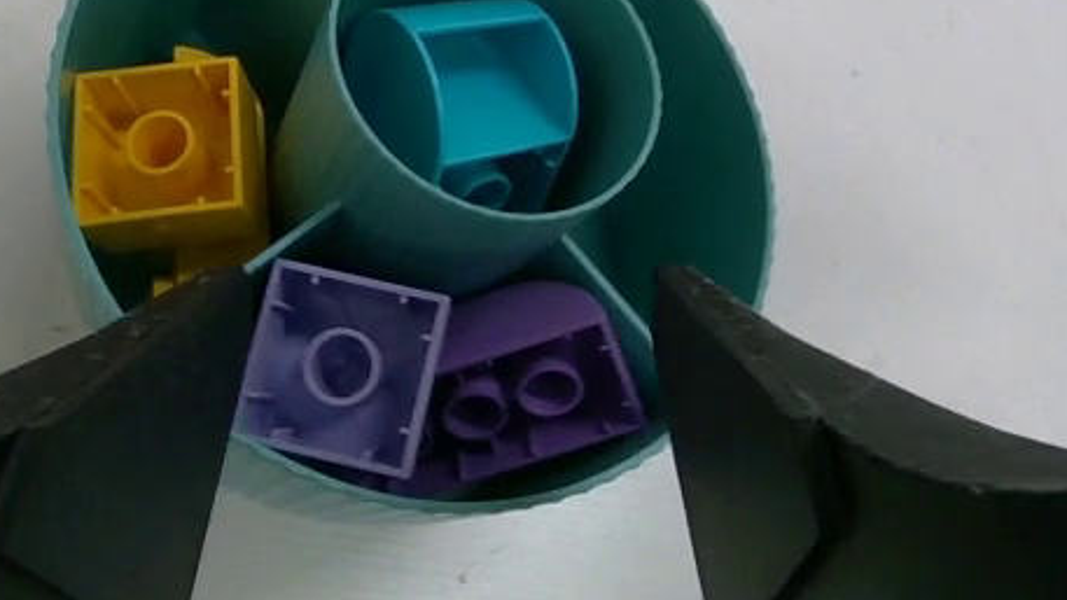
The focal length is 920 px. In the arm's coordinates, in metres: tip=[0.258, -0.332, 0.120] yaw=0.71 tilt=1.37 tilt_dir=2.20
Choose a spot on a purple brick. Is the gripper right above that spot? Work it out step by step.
Purple brick: at (344, 349)
Spot straight below the gripper: (408, 318)
Offset right in the picture ≈ -0.010 m
Offset up in the picture ≈ -0.006 m
Picture right, in the arm's axes = (cos(yaw), sin(yaw)) = (cos(0.71), sin(0.71)) = (0.758, 0.652)
Picture up, in the arm's axes = (-sin(yaw), cos(yaw)) = (-0.652, 0.758)
Move = offset right · picture right + offset up · picture up = -0.010 · (0.758, 0.652) + (-0.006) · (-0.652, 0.758) = (-0.004, -0.011) m
Goal = tip + move = (0.258, -0.332) + (-0.004, -0.011) = (0.254, -0.343) m
Distance to move = √((-0.004)² + (-0.011)²) = 0.012 m
Lined up (within 0.02 m)? 0.012 < 0.02, so yes
